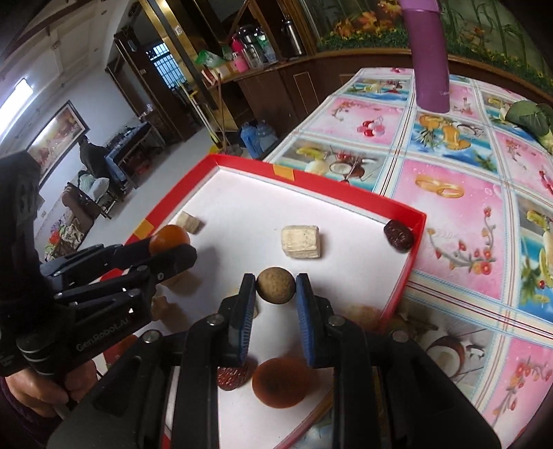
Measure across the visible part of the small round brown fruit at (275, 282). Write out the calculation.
Physical span ≈ 2.2 cm
Opposite edges: (275, 266), (275, 304)
Apparent span = 304 - 266 = 38 px
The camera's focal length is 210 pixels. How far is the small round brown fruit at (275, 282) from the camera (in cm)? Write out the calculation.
Depth = focal length · physical span / apparent span = 210 · 2.2 / 38 = 12.2 cm
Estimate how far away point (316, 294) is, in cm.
14.4
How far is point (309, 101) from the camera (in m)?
1.25
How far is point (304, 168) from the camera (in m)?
0.24
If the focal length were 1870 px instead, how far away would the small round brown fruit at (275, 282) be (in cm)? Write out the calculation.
Depth = focal length · physical span / apparent span = 1870 · 2.2 / 38 = 108.3 cm
